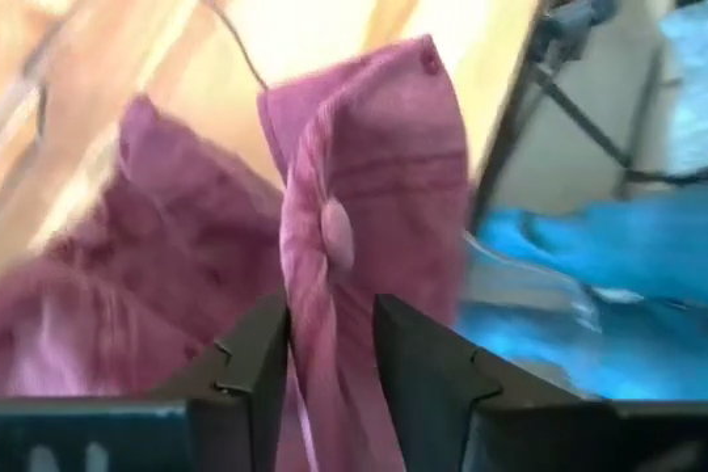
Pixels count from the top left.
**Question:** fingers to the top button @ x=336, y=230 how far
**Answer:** 2.2 cm.

